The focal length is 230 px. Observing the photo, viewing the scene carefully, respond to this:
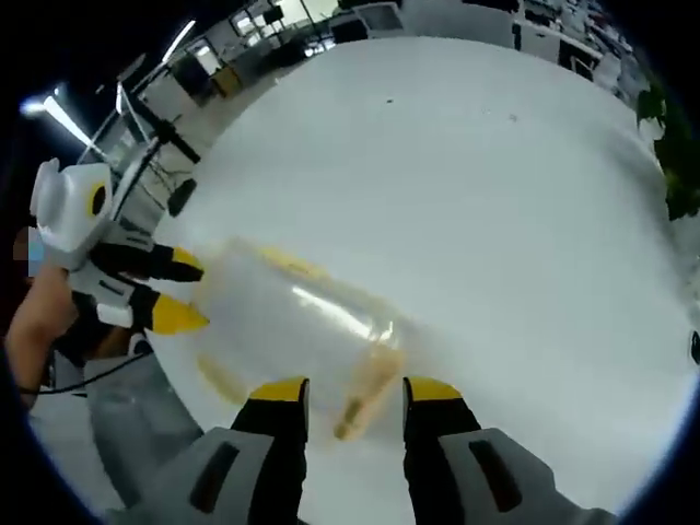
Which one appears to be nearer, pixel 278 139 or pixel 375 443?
pixel 375 443

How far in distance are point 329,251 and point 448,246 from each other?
0.121 meters

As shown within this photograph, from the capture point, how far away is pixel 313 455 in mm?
167

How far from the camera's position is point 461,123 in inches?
10.27

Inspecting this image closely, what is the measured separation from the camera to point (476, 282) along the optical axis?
18.4 cm

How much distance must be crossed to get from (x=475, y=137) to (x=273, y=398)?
344mm

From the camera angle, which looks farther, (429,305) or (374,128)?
(374,128)

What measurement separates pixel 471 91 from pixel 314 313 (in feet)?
1.485

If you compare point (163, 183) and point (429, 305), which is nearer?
point (429, 305)

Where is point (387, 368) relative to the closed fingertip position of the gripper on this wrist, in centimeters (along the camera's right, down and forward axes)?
(1.8, 2.9, 5.5)

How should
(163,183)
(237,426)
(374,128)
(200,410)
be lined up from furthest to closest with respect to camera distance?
(163,183), (374,128), (200,410), (237,426)

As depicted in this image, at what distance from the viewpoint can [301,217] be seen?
0.897ft

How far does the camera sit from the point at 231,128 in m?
0.513

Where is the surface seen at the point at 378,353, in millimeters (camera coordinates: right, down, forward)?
(22, 73, 189)

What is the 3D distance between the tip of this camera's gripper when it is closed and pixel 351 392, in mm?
78

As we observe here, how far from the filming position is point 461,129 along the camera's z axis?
256 millimetres

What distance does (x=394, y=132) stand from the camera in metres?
0.286

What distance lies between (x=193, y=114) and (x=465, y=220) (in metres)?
5.763

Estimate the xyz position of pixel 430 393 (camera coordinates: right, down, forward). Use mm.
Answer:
(33, 54, 85)

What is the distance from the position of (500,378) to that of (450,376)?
45mm

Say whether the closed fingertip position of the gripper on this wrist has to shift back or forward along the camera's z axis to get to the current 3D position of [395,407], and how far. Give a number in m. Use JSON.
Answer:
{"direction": "forward", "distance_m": 0.040}

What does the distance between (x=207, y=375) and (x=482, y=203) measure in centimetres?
38.8

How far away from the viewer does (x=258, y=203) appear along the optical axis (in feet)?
1.025

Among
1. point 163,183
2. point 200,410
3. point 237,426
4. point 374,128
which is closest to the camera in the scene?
point 237,426

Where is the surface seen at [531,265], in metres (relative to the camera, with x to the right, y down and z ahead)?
(0.167, -0.003, 0.171)

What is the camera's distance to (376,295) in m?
0.209

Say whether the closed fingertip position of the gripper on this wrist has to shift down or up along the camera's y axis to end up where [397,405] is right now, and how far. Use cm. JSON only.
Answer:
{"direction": "down", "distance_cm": 5.9}
